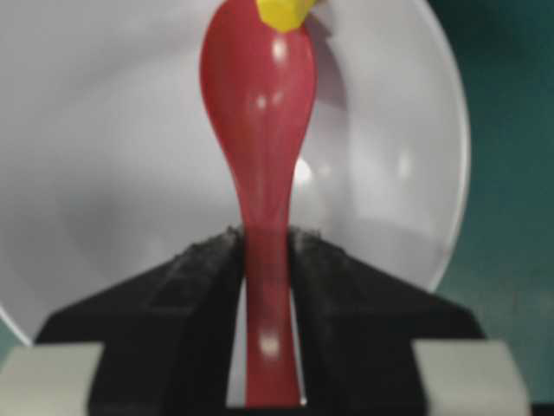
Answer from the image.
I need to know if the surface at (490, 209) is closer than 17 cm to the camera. nope
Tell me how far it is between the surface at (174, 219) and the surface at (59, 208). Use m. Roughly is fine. approximately 0.04 m
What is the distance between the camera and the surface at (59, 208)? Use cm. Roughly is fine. approximately 21 cm
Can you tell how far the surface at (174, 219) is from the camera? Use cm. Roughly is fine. approximately 23 cm
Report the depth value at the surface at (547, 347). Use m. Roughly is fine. approximately 0.23 m
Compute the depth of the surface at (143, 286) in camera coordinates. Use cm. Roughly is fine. approximately 10 cm
